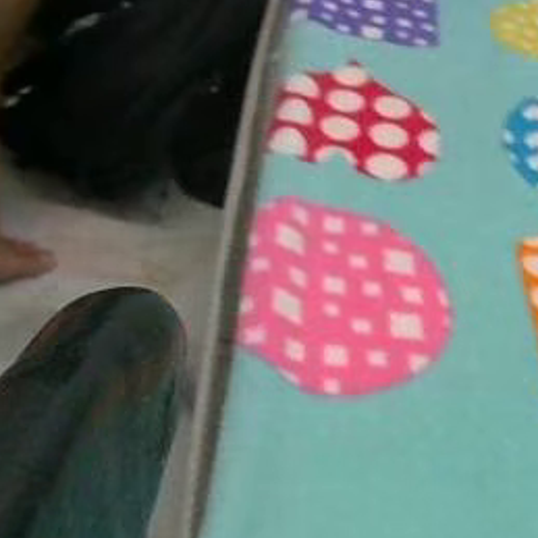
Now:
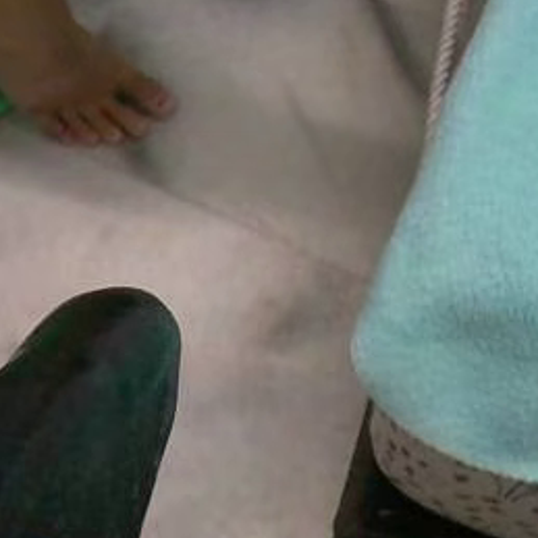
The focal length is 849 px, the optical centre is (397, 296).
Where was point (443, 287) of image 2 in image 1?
out of view
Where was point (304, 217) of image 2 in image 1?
out of view
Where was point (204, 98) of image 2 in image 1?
out of view
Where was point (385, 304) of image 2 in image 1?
out of view
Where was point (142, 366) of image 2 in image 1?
on the gripper
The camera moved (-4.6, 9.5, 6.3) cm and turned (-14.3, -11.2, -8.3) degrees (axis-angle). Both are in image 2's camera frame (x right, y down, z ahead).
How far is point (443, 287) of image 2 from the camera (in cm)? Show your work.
Same point in image 1: out of view, so can't triangulate
Depth: about 24.8 cm
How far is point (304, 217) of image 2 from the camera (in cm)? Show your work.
Same point in image 1: out of view, so can't triangulate
Depth: about 75.4 cm
